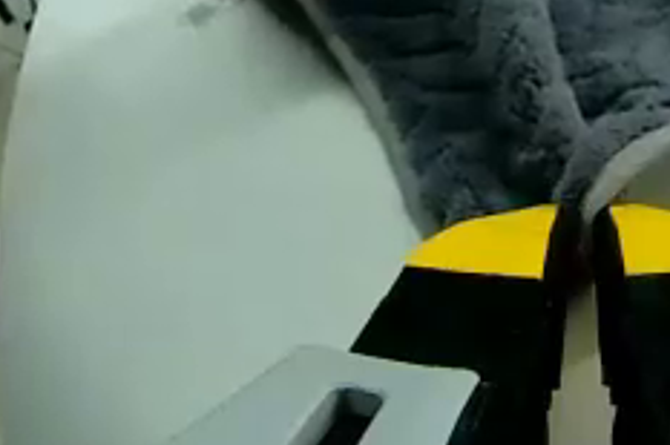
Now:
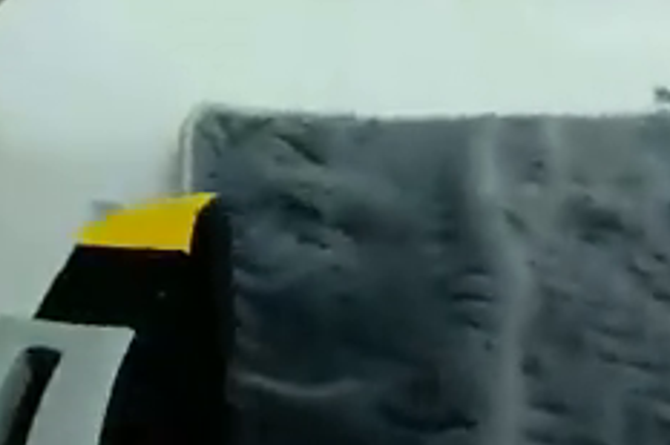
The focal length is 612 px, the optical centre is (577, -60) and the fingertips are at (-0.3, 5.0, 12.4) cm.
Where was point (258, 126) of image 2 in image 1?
out of view
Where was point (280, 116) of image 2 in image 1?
out of view
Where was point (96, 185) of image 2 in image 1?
[167, 7]
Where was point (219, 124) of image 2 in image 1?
out of view
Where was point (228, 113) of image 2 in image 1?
out of view
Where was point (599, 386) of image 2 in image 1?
out of view
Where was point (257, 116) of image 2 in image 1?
out of view
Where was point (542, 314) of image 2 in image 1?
out of view
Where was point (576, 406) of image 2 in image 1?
out of view
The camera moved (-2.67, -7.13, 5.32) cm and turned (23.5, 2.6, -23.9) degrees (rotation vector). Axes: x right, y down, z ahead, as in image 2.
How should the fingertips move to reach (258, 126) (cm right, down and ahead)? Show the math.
Match in image 1: out of view, so can't triangulate
Estimated depth ≈ 26.7 cm
Right of the camera ≈ -16.0 cm
Down from the camera ≈ 9.4 cm
Offset = (right, down, depth) - fingertips = (-16.0, 9.4, 26.7) - (-0.3, 5.0, 12.4) = (-15.7, 4.4, 14.3) cm
Is that point where the fingertips would close? no
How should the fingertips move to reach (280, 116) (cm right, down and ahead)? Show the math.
Match in image 1: out of view, so can't triangulate
Estimated depth ≈ 28.3 cm
Right of the camera ≈ -15.5 cm
Down from the camera ≈ 9.2 cm
Offset = (right, down, depth) - fingertips = (-15.5, 9.2, 28.3) - (-0.3, 5.0, 12.4) = (-15.2, 4.2, 15.9) cm
Is that point where the fingertips would close? no
